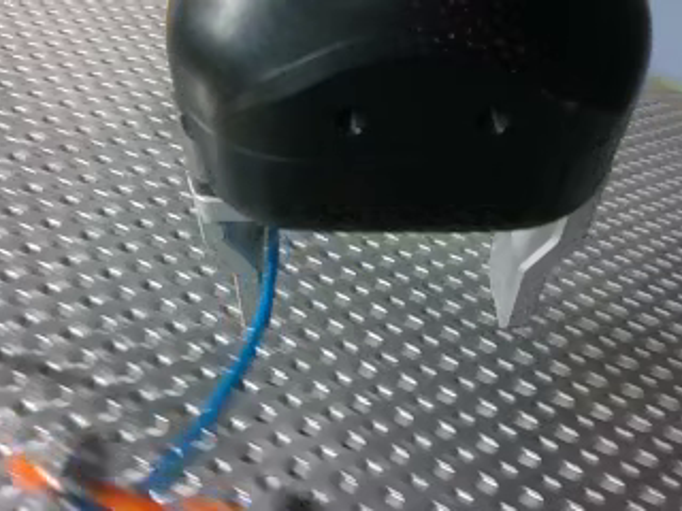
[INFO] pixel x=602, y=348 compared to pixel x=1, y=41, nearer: pixel x=602, y=348
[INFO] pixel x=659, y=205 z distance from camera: 19.4 inches
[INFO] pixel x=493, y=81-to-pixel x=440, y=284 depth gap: 11.5 inches
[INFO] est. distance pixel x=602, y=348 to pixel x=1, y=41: 16.8 inches
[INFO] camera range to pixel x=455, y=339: 13.5 inches
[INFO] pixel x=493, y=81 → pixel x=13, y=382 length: 9.9 inches
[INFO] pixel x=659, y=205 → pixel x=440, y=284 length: 8.9 inches
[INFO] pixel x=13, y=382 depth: 10.4 inches
